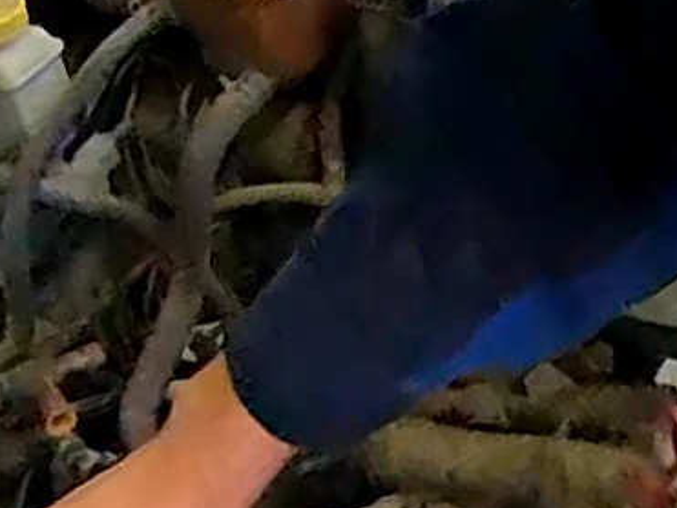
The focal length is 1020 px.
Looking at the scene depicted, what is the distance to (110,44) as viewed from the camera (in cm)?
66.7

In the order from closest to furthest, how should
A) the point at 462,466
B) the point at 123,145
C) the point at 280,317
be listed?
1. the point at 280,317
2. the point at 462,466
3. the point at 123,145

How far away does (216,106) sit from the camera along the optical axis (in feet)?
2.250

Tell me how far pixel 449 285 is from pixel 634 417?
0.376 m

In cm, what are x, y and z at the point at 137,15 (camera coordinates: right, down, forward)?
(-13.4, -15.9, 67.8)

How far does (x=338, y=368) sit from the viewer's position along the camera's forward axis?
0.412 metres

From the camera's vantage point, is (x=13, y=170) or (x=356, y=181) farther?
(x=13, y=170)

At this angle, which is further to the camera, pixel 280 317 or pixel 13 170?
pixel 13 170

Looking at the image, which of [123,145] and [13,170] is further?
[123,145]

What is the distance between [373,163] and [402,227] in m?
0.034

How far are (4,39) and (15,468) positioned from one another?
29.1 centimetres

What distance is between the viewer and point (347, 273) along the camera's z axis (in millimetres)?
409

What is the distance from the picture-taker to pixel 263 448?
41.8cm

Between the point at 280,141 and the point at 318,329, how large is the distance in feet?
1.435

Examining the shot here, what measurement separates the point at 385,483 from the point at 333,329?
10.25 inches

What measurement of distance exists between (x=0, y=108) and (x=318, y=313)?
33.8cm

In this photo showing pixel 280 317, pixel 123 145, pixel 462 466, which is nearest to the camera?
pixel 280 317

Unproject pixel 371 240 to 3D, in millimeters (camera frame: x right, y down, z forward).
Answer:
(13, -6, 405)

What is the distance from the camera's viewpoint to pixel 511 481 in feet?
2.048

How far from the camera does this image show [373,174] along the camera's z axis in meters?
0.414

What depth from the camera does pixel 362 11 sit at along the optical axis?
0.668 meters

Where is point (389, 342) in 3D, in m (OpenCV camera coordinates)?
(0.020, 0.035, 0.408)

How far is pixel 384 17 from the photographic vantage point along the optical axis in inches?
25.88
